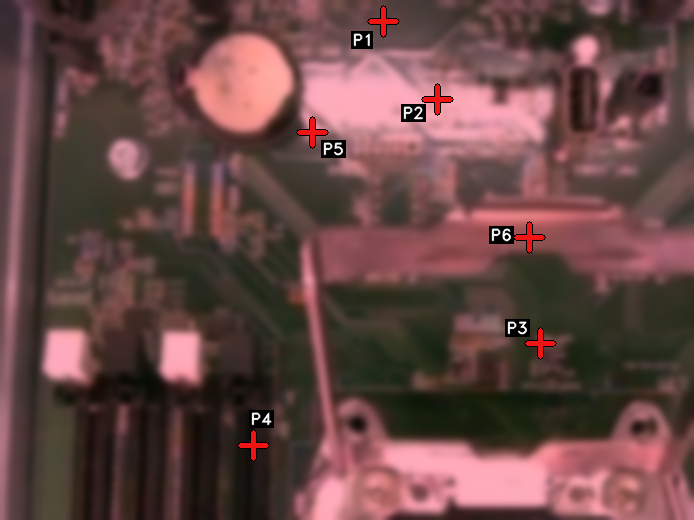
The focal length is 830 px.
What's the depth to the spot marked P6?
160 millimeters.
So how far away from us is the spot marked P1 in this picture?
172 millimeters.
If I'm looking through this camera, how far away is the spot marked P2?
169 millimeters.
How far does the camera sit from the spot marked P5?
170 millimeters.
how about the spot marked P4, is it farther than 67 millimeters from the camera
Yes.
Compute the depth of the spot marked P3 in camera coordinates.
159 millimeters.
